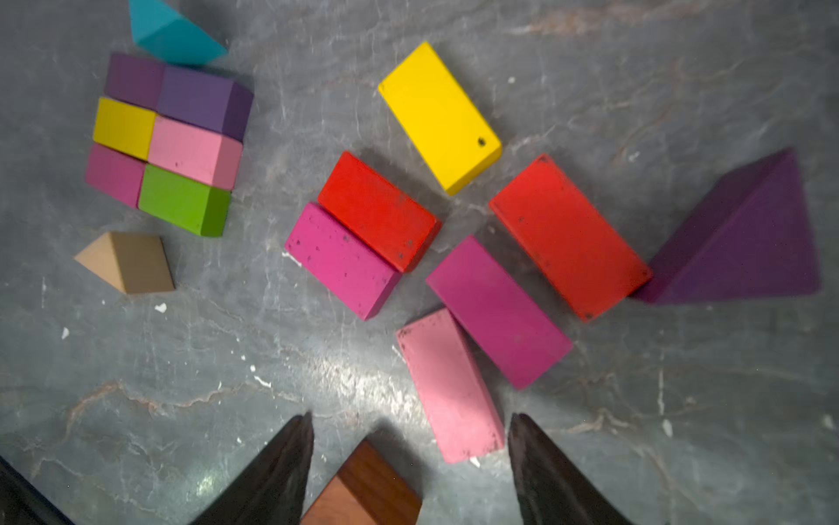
approach-axis distance from the jaw tips to the pink brick near (449, 386) (centimetres) ... 3
the purple wedge near (744, 245) L-R distance from jaws (centimetres; use signs: + is right) ... +10
tip-to-brown wedge near (363, 491) offset (centimetres; count right and up and forward as positive) ... -2, -6, +1
